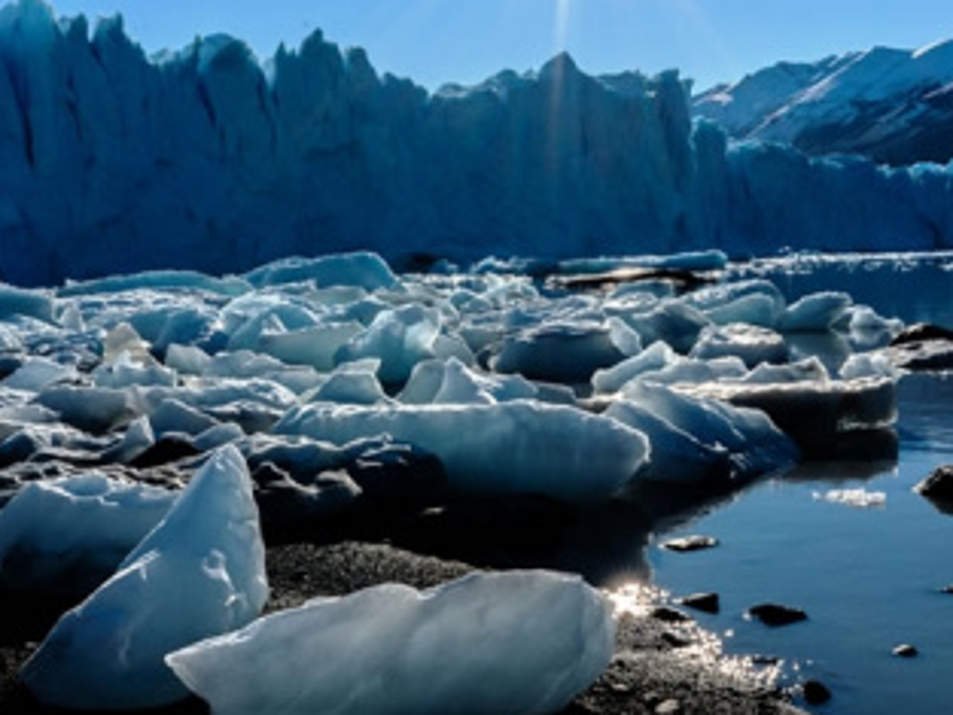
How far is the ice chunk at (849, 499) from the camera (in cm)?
512.9
